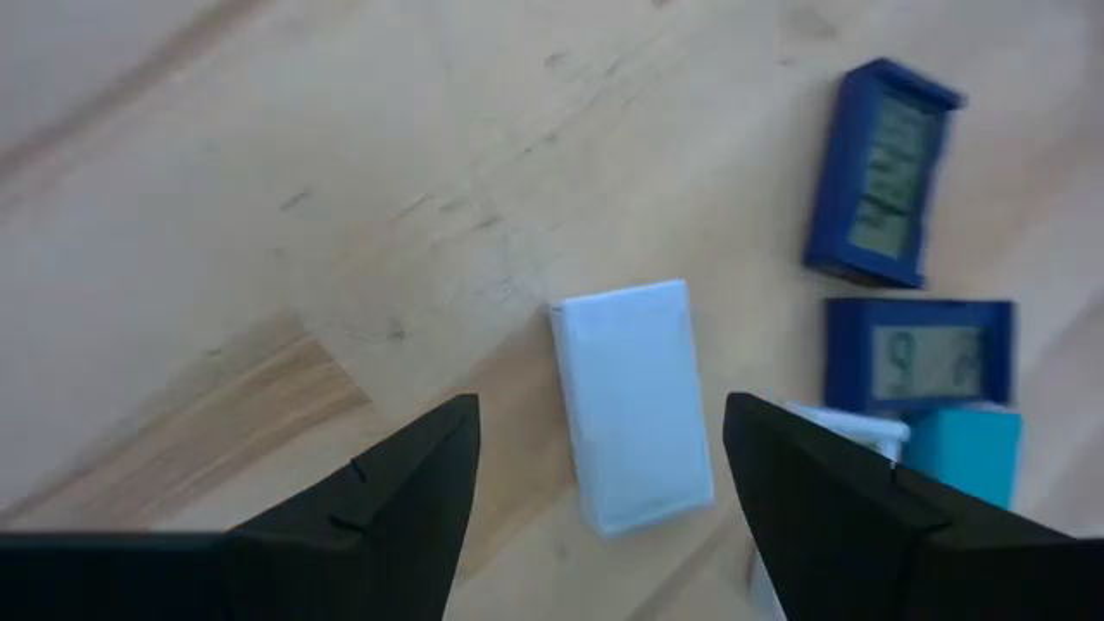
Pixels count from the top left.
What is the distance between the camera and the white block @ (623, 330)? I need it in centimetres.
14.1 centimetres
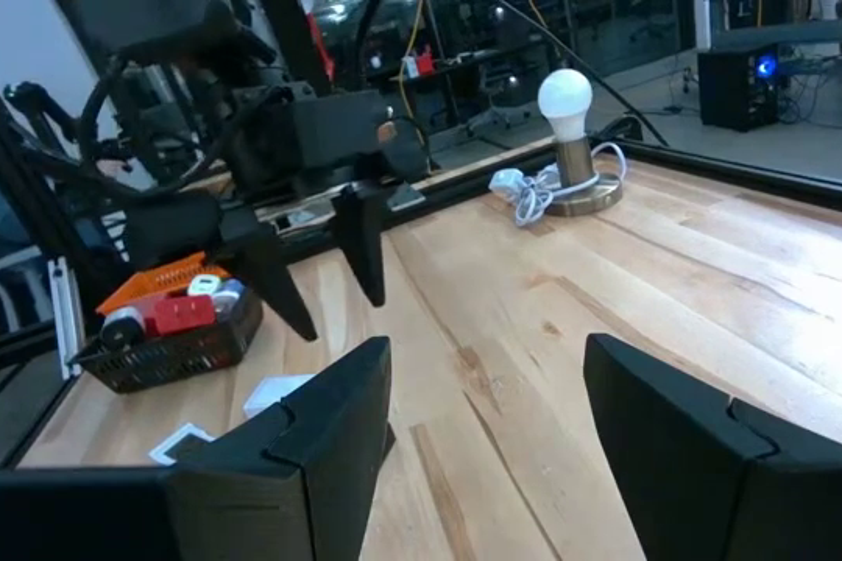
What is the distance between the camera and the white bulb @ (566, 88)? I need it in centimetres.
57.5 centimetres
